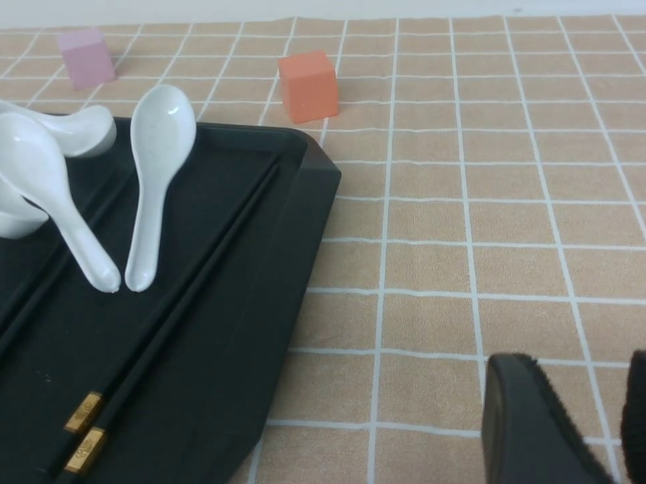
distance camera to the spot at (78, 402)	28.8 centimetres
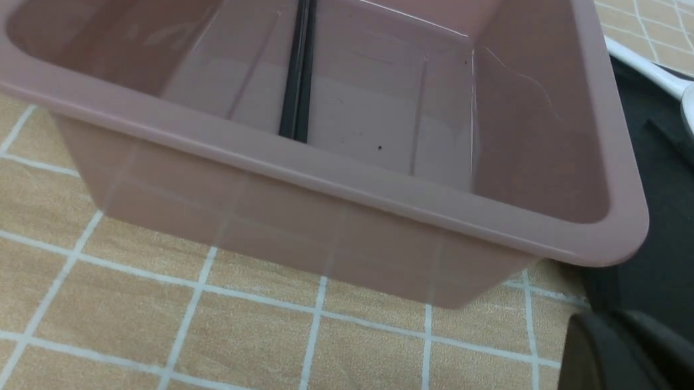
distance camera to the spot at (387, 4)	42.3 centimetres
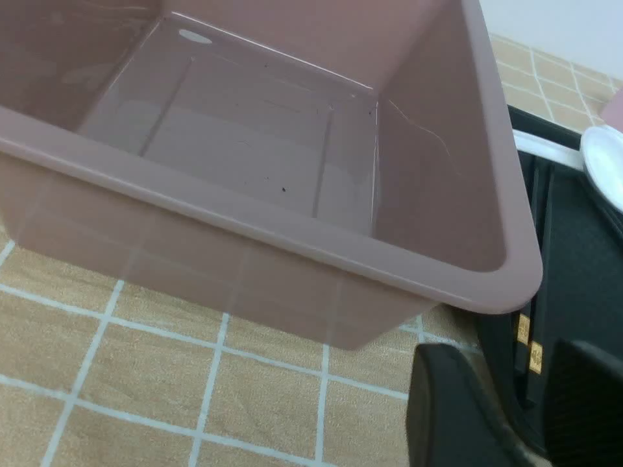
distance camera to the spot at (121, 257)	22.8 centimetres
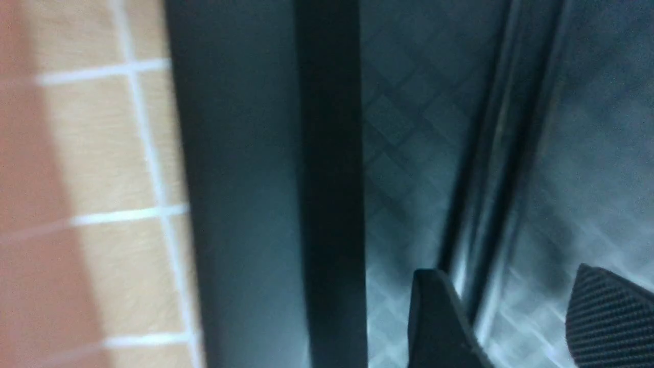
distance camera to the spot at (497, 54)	11.4 centimetres
